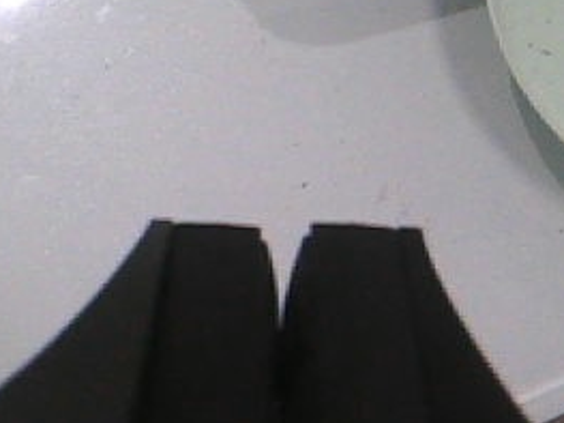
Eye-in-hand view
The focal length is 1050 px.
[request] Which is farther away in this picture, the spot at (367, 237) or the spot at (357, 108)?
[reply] I think the spot at (357, 108).
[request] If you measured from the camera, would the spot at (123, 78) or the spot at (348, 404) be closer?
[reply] The spot at (348, 404) is closer.
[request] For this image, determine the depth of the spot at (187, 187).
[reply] Approximately 0.363 metres.
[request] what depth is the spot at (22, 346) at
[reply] Roughly 0.350 metres.
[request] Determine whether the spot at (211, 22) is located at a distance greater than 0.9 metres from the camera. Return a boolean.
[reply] false
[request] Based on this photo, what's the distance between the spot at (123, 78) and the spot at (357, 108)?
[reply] It's about 0.084 metres.
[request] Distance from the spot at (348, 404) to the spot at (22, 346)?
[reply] About 0.280 metres apart.
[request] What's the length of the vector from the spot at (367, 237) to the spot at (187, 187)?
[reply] roughly 0.254 metres
